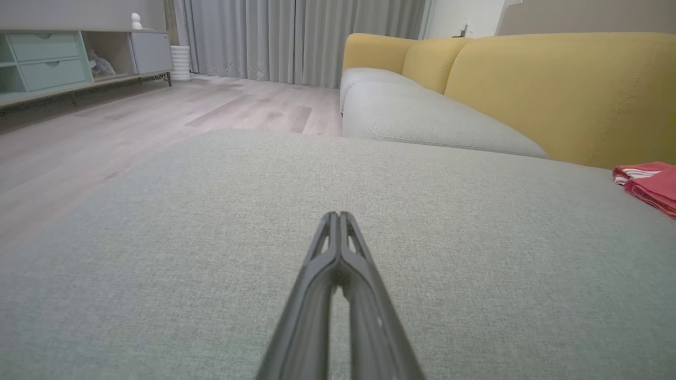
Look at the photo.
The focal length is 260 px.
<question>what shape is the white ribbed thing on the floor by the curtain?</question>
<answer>It's roughly cylindrical, like an upright tube.</answer>
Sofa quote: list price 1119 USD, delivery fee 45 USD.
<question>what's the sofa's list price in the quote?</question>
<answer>The list price is 1119 USD.</answer>
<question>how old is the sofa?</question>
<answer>Can't tell from a photo.</answer>
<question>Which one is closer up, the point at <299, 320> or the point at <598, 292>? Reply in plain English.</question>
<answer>The point at <299, 320> is the nearer one.</answer>
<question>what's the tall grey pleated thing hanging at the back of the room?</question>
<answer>A curtain.</answer>
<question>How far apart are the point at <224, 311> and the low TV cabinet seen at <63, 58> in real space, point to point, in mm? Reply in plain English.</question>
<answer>Roughly 2232 millimeters in a straight line.</answer>
